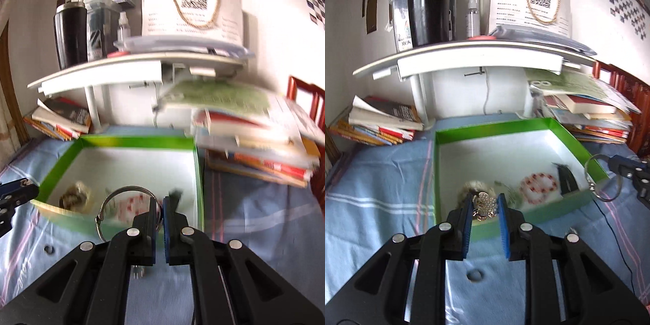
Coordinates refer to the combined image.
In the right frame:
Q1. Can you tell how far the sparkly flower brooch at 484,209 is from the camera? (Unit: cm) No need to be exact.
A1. About 12 centimetres.

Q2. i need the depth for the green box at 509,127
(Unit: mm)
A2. About 327 millimetres.

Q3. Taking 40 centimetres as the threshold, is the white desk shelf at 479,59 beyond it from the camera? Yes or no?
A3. No.

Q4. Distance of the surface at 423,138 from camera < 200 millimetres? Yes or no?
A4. No.

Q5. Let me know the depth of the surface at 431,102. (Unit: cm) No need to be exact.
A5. About 47 centimetres.

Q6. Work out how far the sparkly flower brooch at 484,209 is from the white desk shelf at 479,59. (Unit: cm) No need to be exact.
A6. About 18 centimetres.

